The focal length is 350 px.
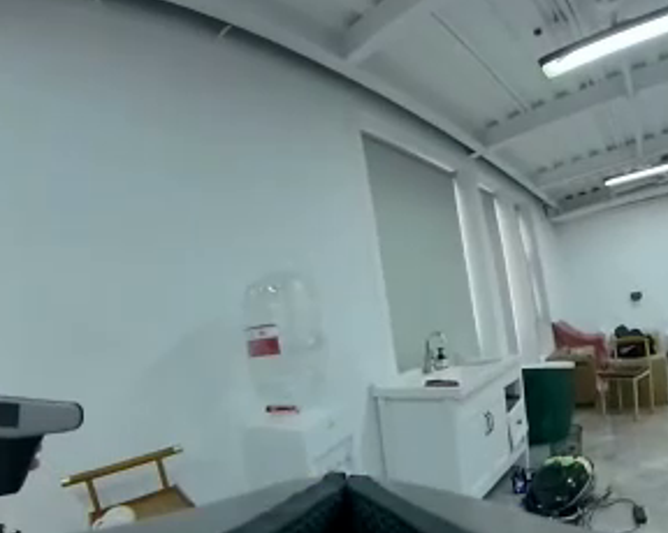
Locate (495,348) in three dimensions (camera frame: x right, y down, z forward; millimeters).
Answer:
(1649, 818, 3302)

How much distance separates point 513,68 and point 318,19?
169.4cm

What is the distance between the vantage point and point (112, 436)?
1026 mm

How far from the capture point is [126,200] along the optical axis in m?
1.29

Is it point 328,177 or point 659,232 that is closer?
point 328,177

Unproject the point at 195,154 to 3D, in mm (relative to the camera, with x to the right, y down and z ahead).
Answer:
(-636, -529, 1563)

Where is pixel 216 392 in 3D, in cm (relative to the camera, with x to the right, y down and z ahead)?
(-48.1, 50.5, 132.8)

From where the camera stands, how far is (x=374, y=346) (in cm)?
198.3

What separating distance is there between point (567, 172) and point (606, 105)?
1752 mm

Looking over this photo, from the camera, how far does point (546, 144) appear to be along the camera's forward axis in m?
3.83

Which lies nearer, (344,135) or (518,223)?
(344,135)

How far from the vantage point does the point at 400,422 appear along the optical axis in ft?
5.53

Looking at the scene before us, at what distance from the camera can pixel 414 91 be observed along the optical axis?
2889mm

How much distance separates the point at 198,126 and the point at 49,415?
5.407 ft

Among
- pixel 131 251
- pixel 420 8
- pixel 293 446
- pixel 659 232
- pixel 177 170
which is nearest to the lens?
pixel 293 446

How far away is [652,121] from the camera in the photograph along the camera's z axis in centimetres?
317.8

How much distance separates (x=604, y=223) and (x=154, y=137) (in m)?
5.98

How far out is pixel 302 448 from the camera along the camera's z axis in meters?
0.96

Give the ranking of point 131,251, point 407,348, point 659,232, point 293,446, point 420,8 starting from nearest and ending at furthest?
1. point 293,446
2. point 131,251
3. point 420,8
4. point 407,348
5. point 659,232

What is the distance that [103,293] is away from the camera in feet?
3.78

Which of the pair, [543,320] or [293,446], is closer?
[293,446]

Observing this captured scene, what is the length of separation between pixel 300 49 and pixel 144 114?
3.629 ft

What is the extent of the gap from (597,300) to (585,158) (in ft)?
7.11
